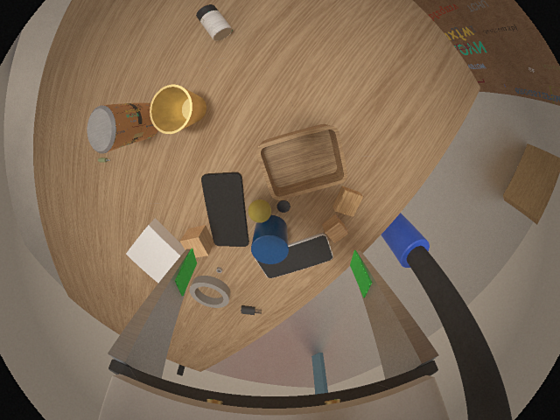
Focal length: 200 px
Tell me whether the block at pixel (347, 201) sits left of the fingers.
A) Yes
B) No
B)
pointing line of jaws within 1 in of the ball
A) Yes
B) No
B)
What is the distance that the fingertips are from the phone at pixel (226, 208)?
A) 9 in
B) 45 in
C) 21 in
A)
